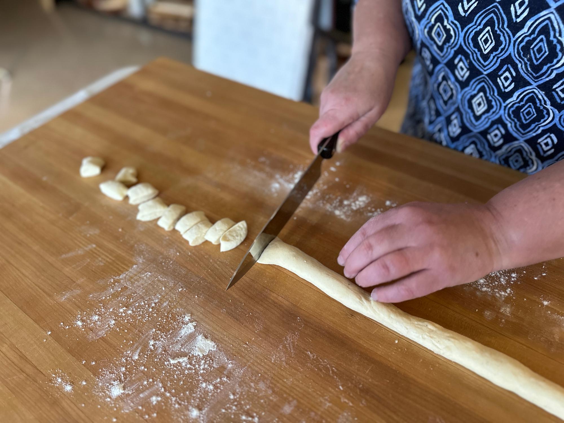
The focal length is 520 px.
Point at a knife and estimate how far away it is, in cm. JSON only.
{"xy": [285, 208], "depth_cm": 56.0}
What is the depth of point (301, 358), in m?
0.49
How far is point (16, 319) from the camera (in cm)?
51.7
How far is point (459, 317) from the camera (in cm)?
51.1
